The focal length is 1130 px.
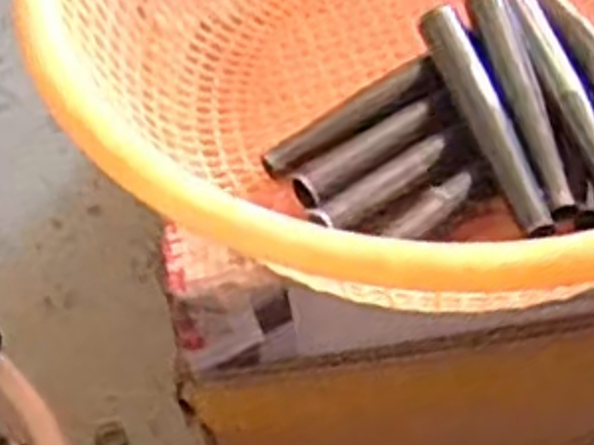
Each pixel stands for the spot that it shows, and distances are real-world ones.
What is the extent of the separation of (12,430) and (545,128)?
0.397m

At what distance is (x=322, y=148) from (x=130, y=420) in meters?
0.357

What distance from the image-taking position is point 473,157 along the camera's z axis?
0.568 meters

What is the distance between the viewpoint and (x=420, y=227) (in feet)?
1.834

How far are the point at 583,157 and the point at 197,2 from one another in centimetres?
25.2

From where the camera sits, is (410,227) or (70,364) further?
(70,364)

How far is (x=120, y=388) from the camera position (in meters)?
0.877

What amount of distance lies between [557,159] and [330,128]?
4.73 inches

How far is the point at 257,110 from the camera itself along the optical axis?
63.7cm

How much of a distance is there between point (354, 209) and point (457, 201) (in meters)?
0.051

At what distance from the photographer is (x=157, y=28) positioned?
64.3 centimetres

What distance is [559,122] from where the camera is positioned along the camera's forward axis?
0.564 m

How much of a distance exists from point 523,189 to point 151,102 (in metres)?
0.208

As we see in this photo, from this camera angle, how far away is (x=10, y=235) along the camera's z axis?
3.148 feet

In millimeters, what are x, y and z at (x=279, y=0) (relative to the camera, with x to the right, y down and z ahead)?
(-11, -133, 685)

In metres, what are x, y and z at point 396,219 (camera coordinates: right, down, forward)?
(0.050, -0.001, 0.563)

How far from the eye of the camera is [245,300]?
1.917ft

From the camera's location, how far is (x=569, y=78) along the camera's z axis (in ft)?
1.905

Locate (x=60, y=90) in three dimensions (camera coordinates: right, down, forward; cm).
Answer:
(-9.9, -5.6, 48.3)
